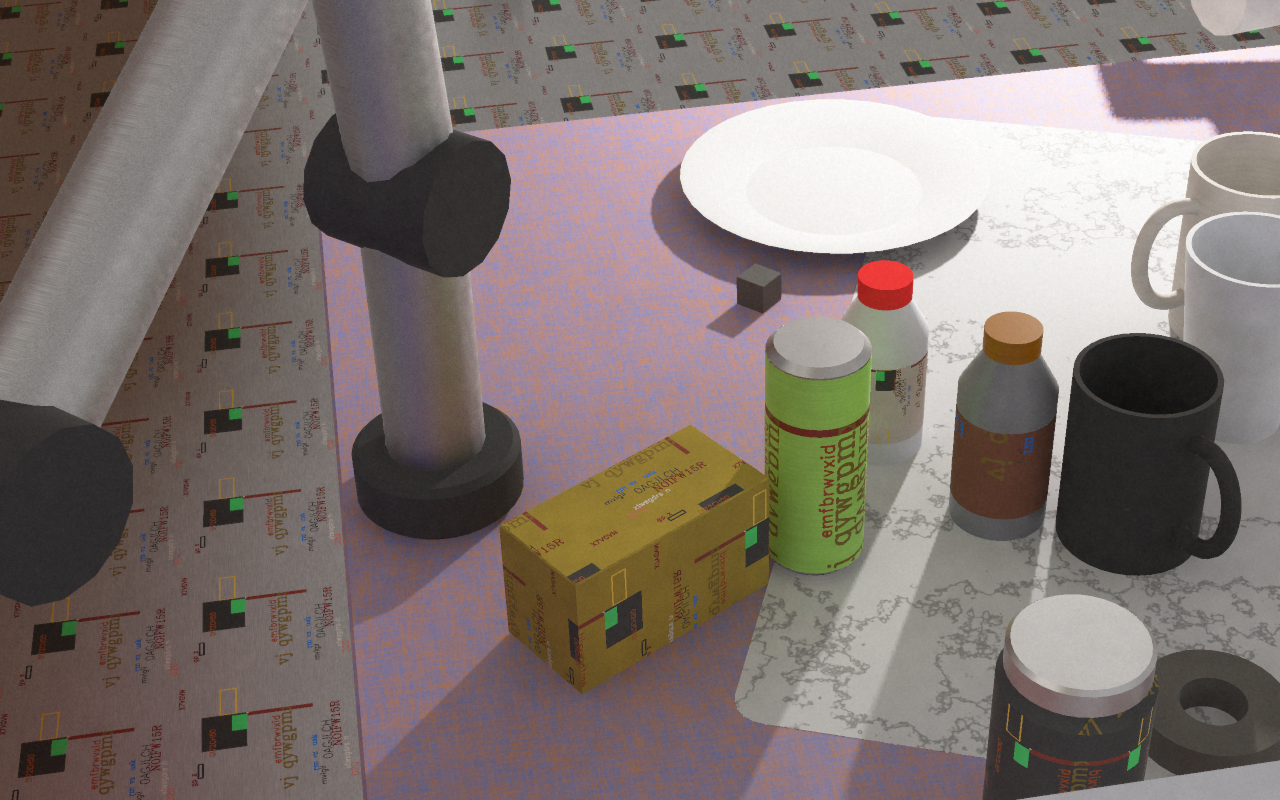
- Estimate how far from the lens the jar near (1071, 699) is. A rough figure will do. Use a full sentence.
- In camera coordinates, the jar near (1071, 699) has a depth of 79 centimetres.
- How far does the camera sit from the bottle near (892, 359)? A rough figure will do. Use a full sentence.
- The z-distance from the camera to the bottle near (892, 359) is 111 centimetres.
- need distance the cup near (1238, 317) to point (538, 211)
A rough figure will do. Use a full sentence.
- The real-world distance between the cup near (1238, 317) and point (538, 211) is approximately 49 centimetres.
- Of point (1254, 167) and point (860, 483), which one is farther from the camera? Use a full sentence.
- Between point (860, 483) and point (1254, 167), the more distant from the lens is point (1254, 167).
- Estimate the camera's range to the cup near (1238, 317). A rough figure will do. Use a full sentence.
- The cup near (1238, 317) has a depth from the camera of 110 centimetres.
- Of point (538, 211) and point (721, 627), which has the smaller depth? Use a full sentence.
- When point (538, 211) and point (721, 627) are compared by distance to the camera, the closer is point (721, 627).
